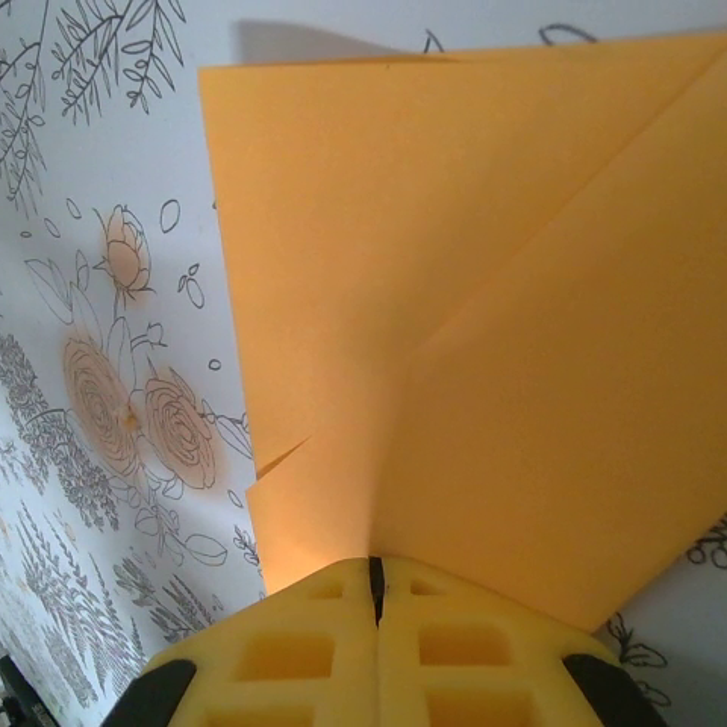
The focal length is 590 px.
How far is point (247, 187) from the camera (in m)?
0.08
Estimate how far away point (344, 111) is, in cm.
6.9
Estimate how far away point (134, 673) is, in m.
0.23
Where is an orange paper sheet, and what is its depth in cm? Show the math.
Position in the image: (539, 280)
Edges: (526, 50), (593, 626)
Size in the image = √((593 − 526)² + (626 − 50)²) = 580 px
Real size ≈ 6.2 cm
Distance from the camera = focal length × real size ÷ size in the image = 590 × 6.2 ÷ 580 = 6.3 cm
